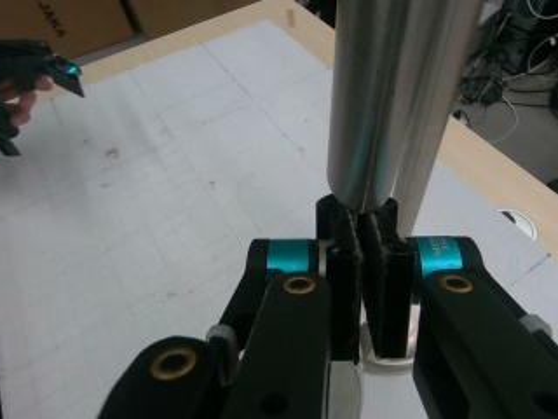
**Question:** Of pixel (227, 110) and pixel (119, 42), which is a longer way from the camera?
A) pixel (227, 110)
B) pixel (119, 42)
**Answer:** B)

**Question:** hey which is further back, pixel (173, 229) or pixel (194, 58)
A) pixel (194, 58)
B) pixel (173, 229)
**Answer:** A)

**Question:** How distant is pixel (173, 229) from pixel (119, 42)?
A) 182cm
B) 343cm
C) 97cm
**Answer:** A)

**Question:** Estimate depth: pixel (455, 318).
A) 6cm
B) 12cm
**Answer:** A)

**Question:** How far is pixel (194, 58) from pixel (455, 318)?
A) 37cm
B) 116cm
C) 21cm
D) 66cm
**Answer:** D)

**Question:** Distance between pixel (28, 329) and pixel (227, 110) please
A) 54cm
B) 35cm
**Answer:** B)

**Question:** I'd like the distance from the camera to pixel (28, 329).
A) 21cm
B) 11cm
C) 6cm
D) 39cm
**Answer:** D)

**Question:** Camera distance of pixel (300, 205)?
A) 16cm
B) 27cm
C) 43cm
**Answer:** C)

